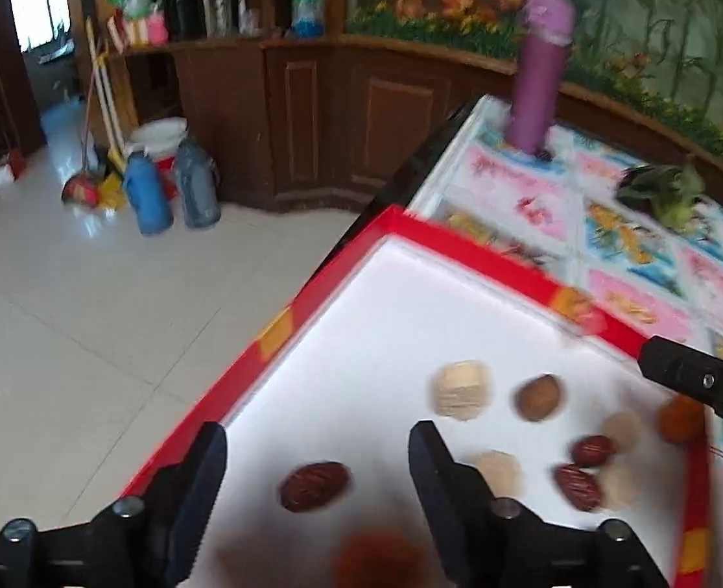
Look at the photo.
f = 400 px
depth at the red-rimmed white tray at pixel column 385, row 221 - 254 mm
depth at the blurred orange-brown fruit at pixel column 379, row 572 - 110 mm
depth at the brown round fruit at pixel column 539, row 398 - 179 mm
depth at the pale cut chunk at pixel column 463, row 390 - 172 mm
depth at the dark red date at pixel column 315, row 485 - 141 mm
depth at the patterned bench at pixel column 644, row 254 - 338 mm
